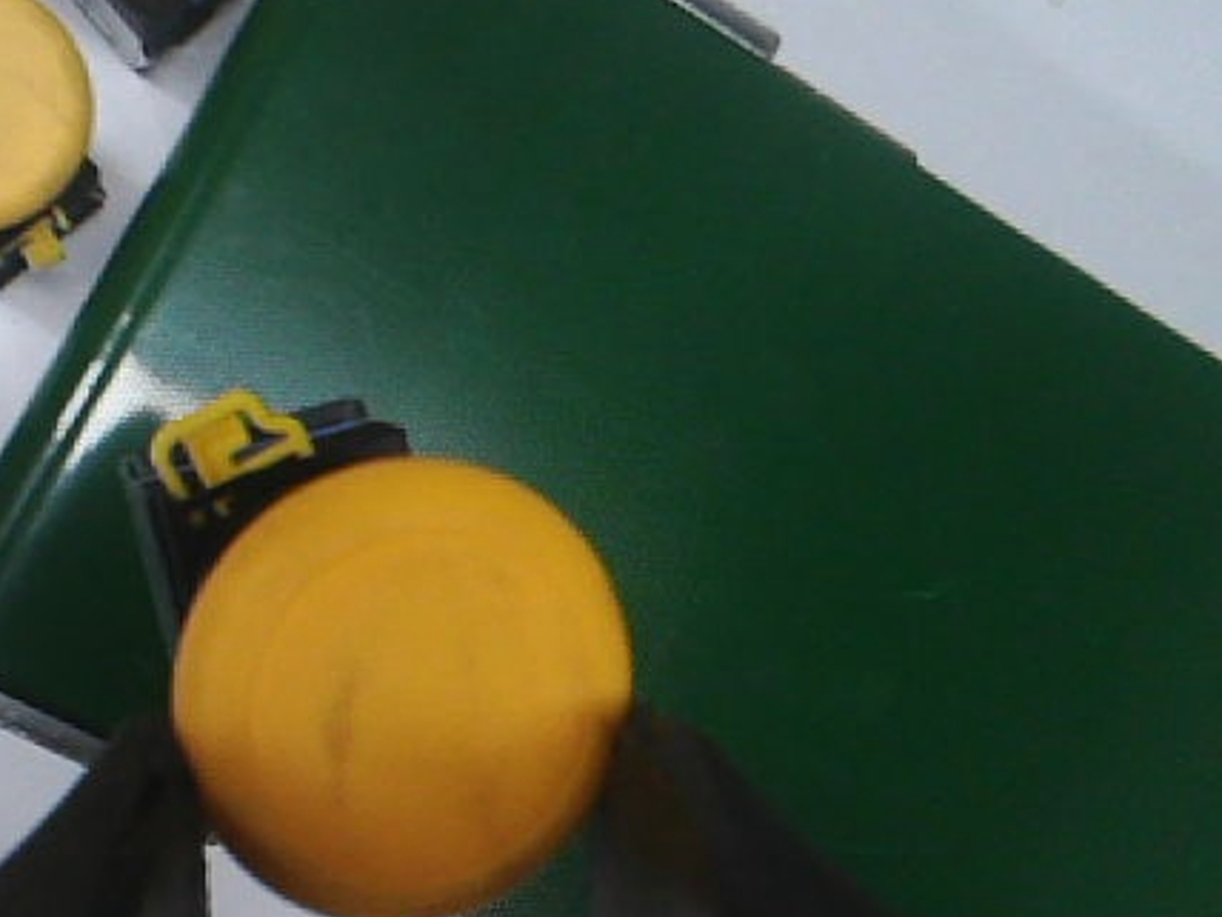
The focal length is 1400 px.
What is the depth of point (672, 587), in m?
0.238
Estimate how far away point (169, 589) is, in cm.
15.2
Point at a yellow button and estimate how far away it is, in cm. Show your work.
Position in the image: (404, 678)
Edge pixels: (323, 477), (488, 898)
Span in the image = √((488 − 323)² + (898 − 477)²) = 452 px
Real span ≈ 3.9 cm
Distance from the camera = focal length × real span ÷ span in the image = 1400 × 3.9 ÷ 452 = 12.1 cm
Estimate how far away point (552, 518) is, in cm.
12.8
